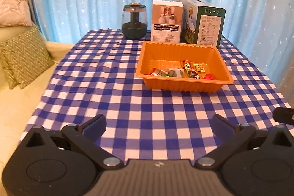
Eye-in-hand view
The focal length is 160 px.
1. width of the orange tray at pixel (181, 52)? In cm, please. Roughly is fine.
28cm or so.
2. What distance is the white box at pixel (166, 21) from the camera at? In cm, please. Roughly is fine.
69cm.
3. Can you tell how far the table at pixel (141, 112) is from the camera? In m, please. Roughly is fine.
Roughly 0.40m.
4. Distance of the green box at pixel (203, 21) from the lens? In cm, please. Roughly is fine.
61cm.
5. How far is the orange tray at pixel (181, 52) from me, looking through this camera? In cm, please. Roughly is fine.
Roughly 59cm.
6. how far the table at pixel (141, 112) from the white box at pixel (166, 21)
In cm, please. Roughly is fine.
Approximately 45cm.
